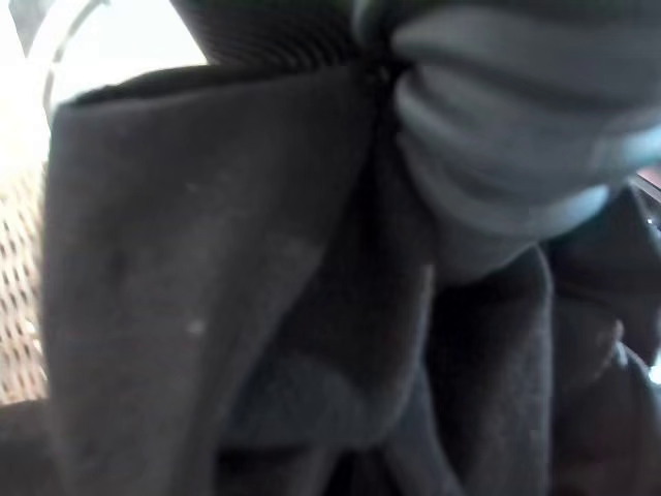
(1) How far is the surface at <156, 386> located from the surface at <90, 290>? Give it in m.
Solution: 0.021 m.
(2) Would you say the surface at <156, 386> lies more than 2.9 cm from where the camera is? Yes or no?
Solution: Yes.
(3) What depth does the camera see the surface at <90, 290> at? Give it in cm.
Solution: 5.9 cm.
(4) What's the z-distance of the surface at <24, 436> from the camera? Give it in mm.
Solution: 100 mm.
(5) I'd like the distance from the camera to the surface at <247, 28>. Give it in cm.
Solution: 6.5 cm.
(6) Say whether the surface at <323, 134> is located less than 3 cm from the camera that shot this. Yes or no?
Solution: No.
